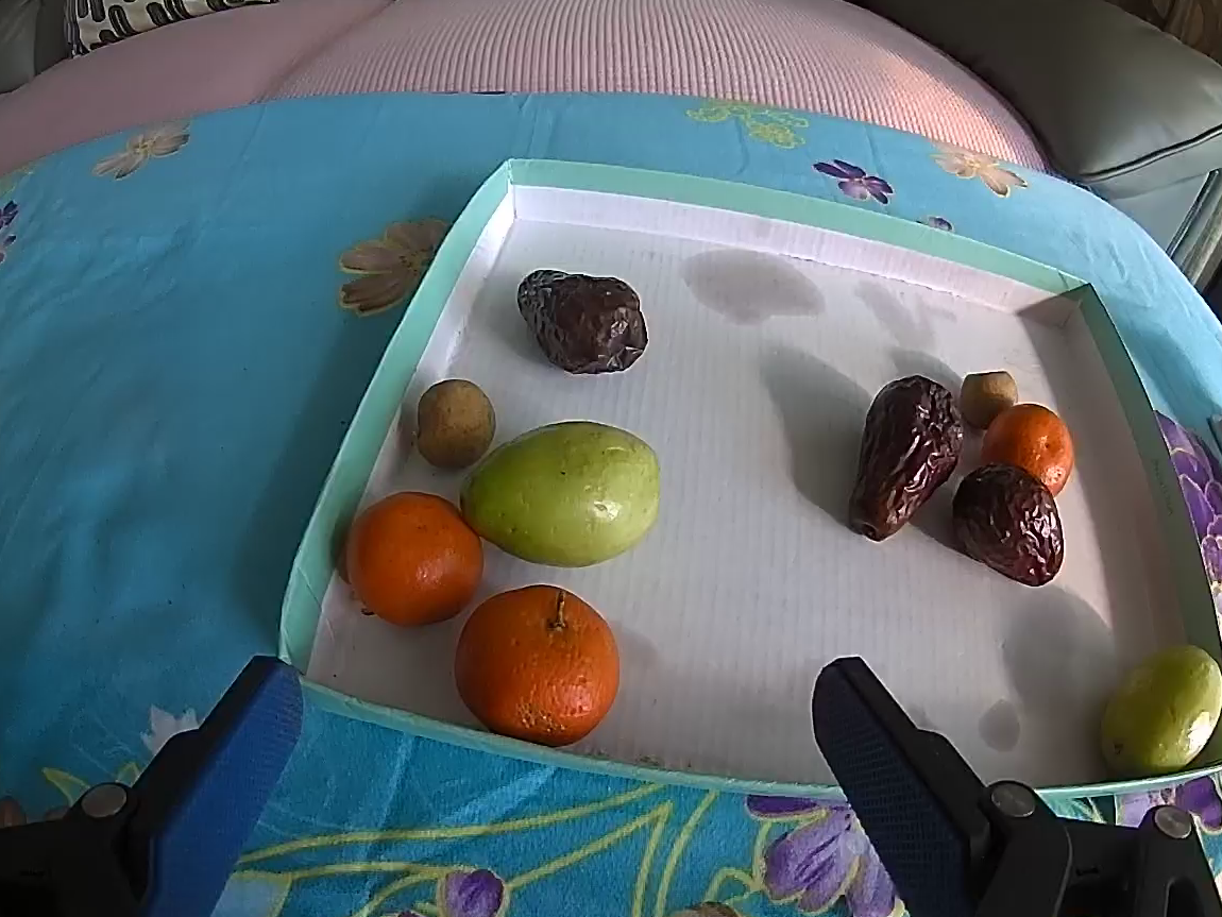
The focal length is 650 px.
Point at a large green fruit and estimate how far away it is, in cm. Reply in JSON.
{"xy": [564, 493], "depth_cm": 16.1}
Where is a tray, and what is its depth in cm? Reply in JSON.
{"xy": [403, 347], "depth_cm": 20.3}
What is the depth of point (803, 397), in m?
0.219
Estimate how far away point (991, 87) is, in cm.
47.2
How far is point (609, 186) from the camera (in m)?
0.262
